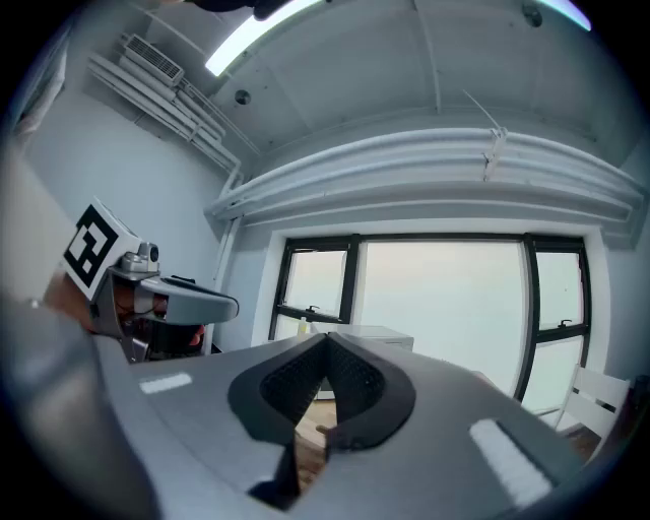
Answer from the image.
Is pixel (x=412, y=128) in excess of 2.5 metres from the lens?
nope

How far back from the lens is pixel (x=229, y=146)?
1.8 metres

Depth comparison between pixel (x=415, y=240) and pixel (x=390, y=161): which is farther?
pixel (x=415, y=240)

Could you figure out which of pixel (x=238, y=260) and pixel (x=319, y=313) is farther away?
pixel (x=238, y=260)

